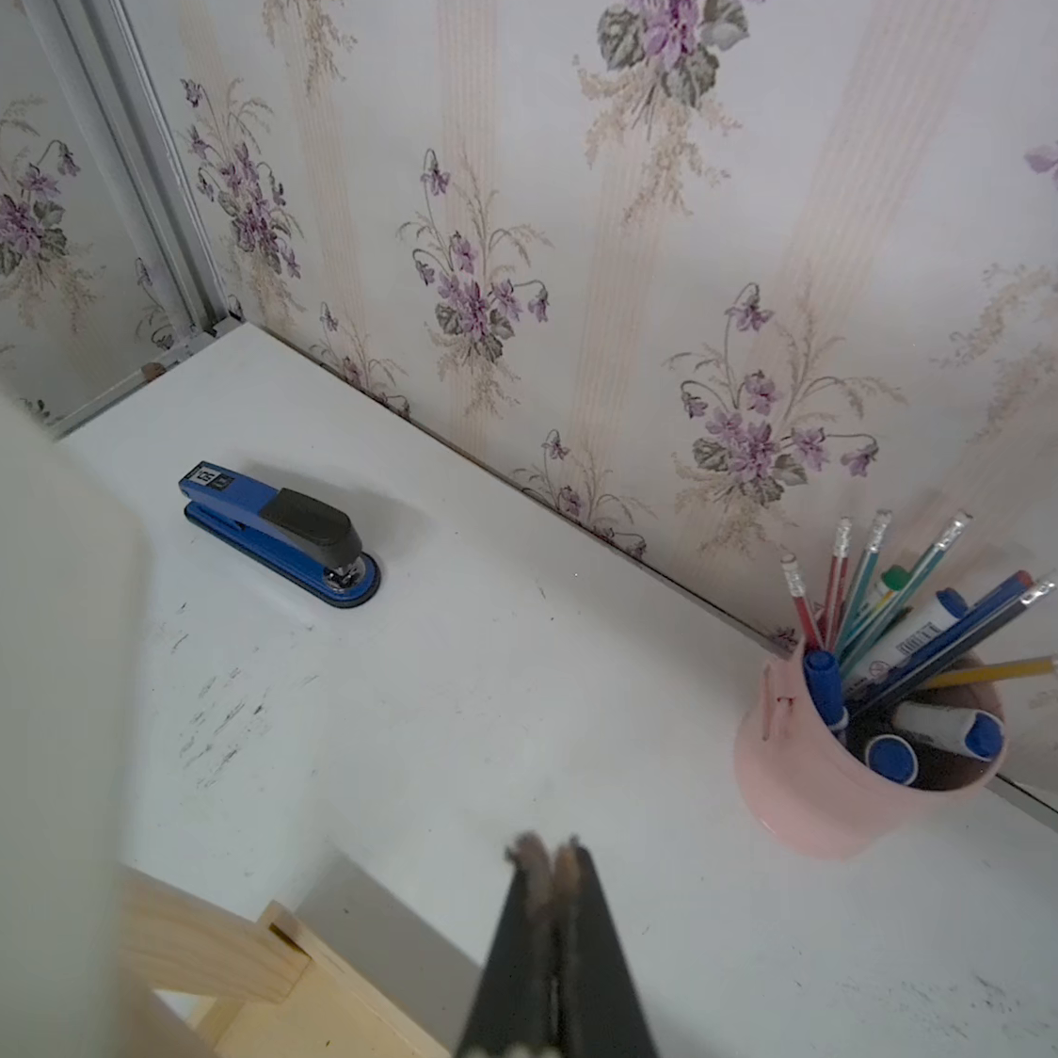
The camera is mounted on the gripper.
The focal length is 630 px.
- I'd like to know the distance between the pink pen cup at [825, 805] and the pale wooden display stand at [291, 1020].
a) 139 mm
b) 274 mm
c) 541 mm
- b
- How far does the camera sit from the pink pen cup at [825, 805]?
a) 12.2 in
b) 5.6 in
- a
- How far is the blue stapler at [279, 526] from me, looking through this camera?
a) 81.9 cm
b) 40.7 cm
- b
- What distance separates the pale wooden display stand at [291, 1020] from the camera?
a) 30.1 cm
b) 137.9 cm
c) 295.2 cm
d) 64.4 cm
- a
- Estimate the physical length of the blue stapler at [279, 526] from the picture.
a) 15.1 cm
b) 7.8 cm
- a
